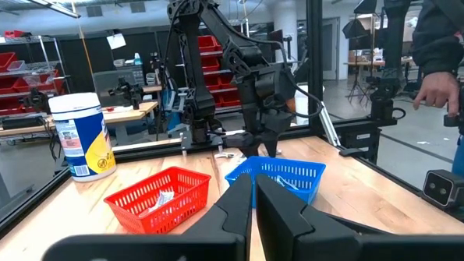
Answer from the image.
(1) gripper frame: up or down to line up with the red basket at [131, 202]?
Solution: The gripper should go down.
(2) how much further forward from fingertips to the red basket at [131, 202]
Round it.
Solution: Still 28 centimetres.
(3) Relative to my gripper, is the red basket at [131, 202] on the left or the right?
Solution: Left.
